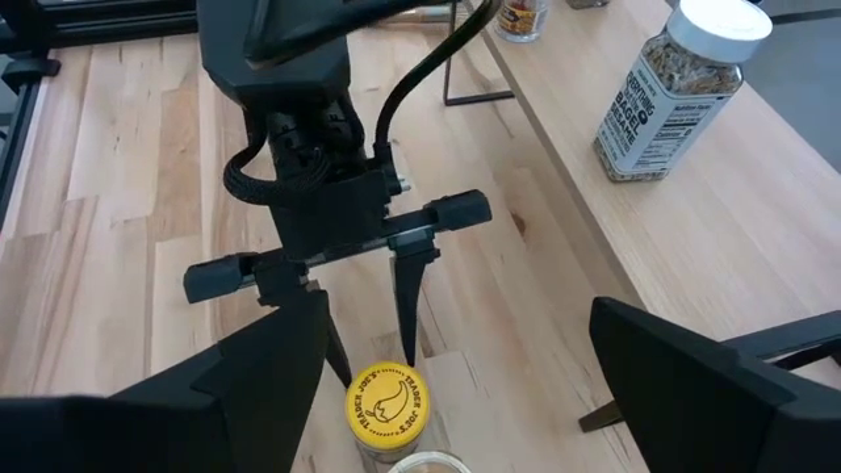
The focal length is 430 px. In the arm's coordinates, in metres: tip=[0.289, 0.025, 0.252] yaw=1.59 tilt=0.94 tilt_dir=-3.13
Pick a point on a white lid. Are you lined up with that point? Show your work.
White lid: pixel (719, 28)
Going straight down, the gripper lands at: (432, 451)
Gap right in the picture ~ 0.132 m
Gap up in the picture ~ 0.152 m
Picture right, in the arm's axes = (cos(yaw), sin(yaw)) = (cos(1.59), sin(1.59)) = (-0.019, 1.000)
Picture up, in the arm's axes = (-sin(yaw), cos(yaw)) = (-1.000, -0.019)
Move = gap right * picture right + gap up * picture up = 0.132 * (-0.019, 1.000) + 0.152 * (-1.000, -0.019) = (-0.155, 0.129) m
Target = tip + move = (0.289, 0.025) + (-0.155, 0.129) = (0.134, 0.154) m
Distance to move = sqrt((-0.155)**2 + 0.129**2) = 0.202 m
Lined up (within 0.02 m)? 0.202 >= 0.02, so no
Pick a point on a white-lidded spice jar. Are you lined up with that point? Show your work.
White-lidded spice jar: pixel (685, 79)
Going straight down, the gripper lands at: (432, 451)
Gap right in the picture ~ 0.127 m
Gap up in the picture ~ 0.148 m
Picture right, in the arm's axes = (cos(yaw), sin(yaw)) = (cos(1.59), sin(1.59)) = (-0.019, 1.000)
Picture up, in the arm's axes = (-sin(yaw), cos(yaw)) = (-1.000, -0.019)
Move = gap right * picture right + gap up * picture up = 0.127 * (-0.019, 1.000) + 0.148 * (-1.000, -0.019) = (-0.150, 0.124) m
Target = tip + move = (0.289, 0.025) + (-0.150, 0.124) = (0.139, 0.149) m
Distance to move = sqrt((-0.150)**2 + 0.124**2) = 0.195 m
Lined up (within 0.02 m)? 0.195 >= 0.02, so no
